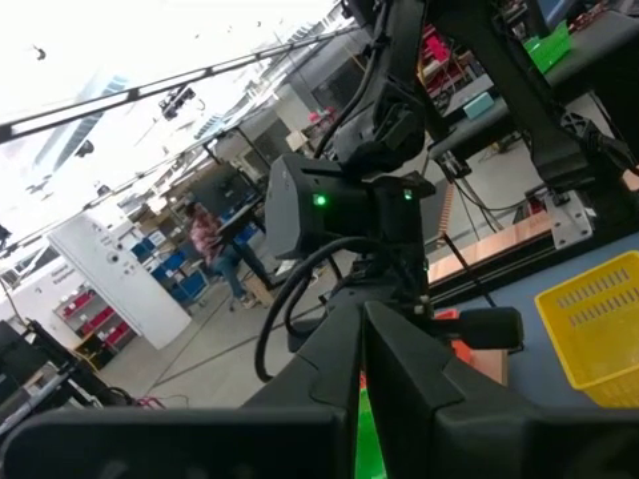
Prompt: From where this photo was taken, how far away is the surface at (49, 201)?
Response: 4.34 m

Prompt: Give the depth of the surface at (99, 77) relative to the camera.
Response: 3.58 m

Prompt: For this image, determine the depth of the surface at (534, 454).
Response: 0.04 m

Prompt: Depth to the surface at (598, 25), please.
Response: 0.94 m

Prompt: How much distance lies between the surface at (598, 25) and the surface at (613, 201), point to point?
Response: 0.62 m

Prompt: Which is nearer in depth, the surface at (92, 387) or the surface at (175, 25)?
Response: the surface at (92, 387)

